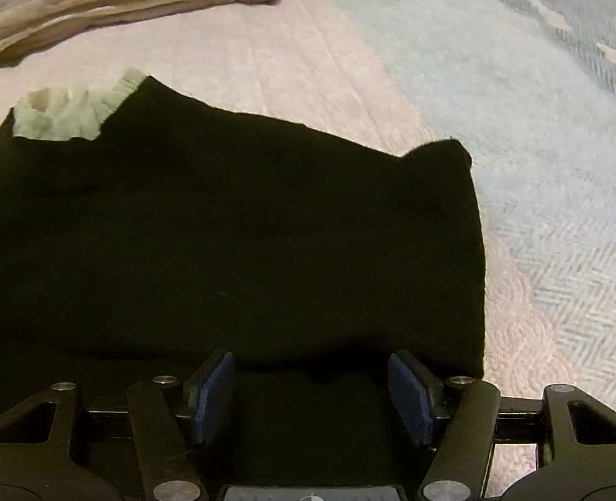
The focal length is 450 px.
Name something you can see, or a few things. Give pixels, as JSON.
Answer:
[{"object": "pale green collar", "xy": [66, 112]}, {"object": "bed", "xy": [588, 206]}, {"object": "black garment", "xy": [202, 243]}]

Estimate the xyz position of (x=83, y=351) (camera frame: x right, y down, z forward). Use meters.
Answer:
(-0.085, 0.038, 0.155)

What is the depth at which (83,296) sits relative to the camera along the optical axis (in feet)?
0.555

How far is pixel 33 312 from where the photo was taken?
0.538ft

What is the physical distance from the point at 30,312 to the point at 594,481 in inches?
7.64

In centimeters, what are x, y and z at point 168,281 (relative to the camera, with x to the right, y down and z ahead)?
(-5.5, 1.2, 17.5)

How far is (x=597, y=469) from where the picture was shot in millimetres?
57

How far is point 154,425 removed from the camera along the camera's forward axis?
0.077 metres

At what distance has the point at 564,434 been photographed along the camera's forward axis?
0.068 meters

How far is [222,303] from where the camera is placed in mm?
167

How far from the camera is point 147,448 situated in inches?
2.72

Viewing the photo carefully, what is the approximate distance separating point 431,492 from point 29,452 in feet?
0.213

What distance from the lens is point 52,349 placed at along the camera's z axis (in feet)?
0.509
